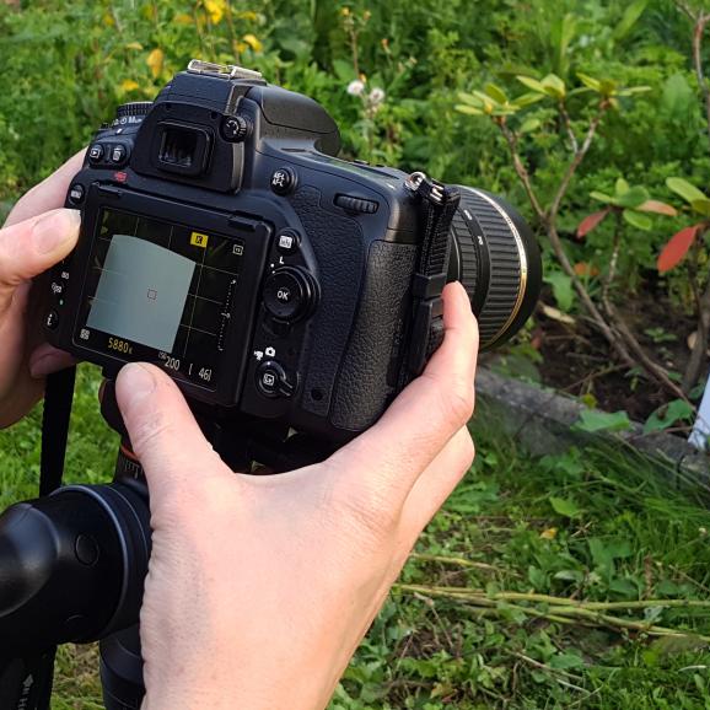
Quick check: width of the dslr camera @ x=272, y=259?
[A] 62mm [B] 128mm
B
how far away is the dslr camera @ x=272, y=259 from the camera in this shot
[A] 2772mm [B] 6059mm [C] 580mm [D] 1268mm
C
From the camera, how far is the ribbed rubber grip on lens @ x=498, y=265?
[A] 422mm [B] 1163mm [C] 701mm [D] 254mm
C
